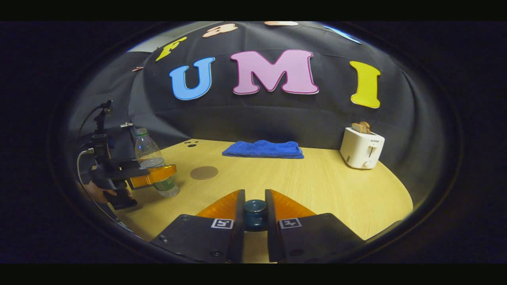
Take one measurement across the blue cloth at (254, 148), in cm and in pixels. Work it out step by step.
Actual span ≈ 33.7 cm
Endpoints: (228, 147), (301, 150)
Span in pixels = sqrt((301 - 228)^2 + (150 - 147)^2) = 73 px
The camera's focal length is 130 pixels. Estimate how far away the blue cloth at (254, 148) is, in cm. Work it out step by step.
Depth = focal length * actual span / span in pixels = 130 * 33.7 / 73 = 60.0 cm
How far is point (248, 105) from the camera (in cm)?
57.2
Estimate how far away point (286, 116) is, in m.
0.547
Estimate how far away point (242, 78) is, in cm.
51.2
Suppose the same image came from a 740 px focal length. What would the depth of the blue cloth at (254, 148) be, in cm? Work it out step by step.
Depth = focal length * actual span / span in pixels = 740 * 33.7 / 73 = 341.6 cm
